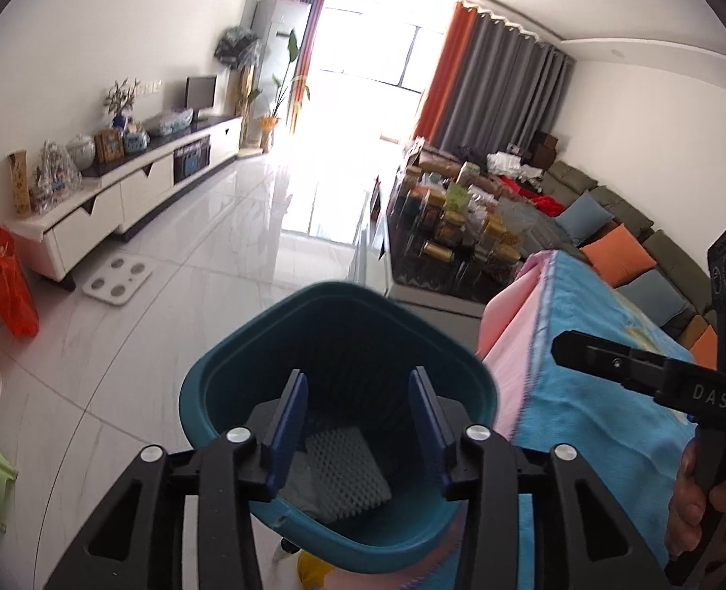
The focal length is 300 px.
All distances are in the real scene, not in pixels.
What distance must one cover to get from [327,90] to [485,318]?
3568mm

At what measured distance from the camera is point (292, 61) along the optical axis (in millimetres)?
2258

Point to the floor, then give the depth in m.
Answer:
(182,286), 1.073 m

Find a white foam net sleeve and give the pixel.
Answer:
(350, 474)

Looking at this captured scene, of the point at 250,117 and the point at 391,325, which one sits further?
the point at 250,117

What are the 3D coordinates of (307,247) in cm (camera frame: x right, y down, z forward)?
(-28.9, -24.7, 154.4)

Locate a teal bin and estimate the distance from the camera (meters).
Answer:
(236, 374), 0.201 meters

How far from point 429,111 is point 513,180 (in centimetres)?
127.4

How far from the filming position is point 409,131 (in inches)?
122.13

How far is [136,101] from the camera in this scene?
1142 mm

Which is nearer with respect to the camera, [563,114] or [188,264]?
[188,264]

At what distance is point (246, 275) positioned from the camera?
124.6 cm

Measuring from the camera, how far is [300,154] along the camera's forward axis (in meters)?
2.83

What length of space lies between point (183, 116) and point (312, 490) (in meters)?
2.20

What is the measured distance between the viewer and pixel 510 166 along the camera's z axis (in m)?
2.43

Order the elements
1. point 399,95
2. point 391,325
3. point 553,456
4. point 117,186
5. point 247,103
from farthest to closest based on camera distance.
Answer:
point 399,95 → point 247,103 → point 117,186 → point 391,325 → point 553,456

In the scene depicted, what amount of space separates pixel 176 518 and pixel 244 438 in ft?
0.10

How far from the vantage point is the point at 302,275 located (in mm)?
1352

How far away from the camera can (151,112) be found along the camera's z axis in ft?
4.39

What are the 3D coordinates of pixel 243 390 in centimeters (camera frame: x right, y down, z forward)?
(-9.3, 7.4, 21.5)
